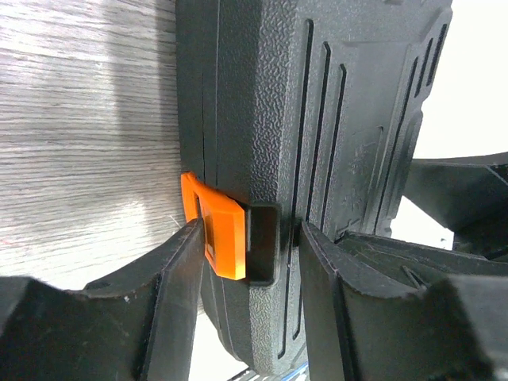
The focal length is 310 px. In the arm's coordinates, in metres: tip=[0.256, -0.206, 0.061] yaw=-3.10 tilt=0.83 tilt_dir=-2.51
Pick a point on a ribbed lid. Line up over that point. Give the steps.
Ribbed lid: pixel (349, 119)
Where the gripper would land: (249, 227)
Error right in the image ≈ 0.040 m
Error up in the image ≈ 0.049 m
Image right, in the arm's axes = (cos(yaw), sin(yaw)) = (cos(-3.10), sin(-3.10)) = (-0.999, -0.042)
Image up, in the arm's axes = (-sin(yaw), cos(yaw)) = (0.042, -0.999)
Move = error right * image right + error up * image up = 0.040 * (-0.999, -0.042) + 0.049 * (0.042, -0.999) = (-0.038, -0.051) m
Target = tip + move = (0.256, -0.206) + (-0.038, -0.051) = (0.218, -0.257) m
Length of the move = sqrt((-0.038)^2 + (-0.051)^2) = 0.064 m
Already lined up (within 0.02 m)? 0.064 >= 0.02, so no
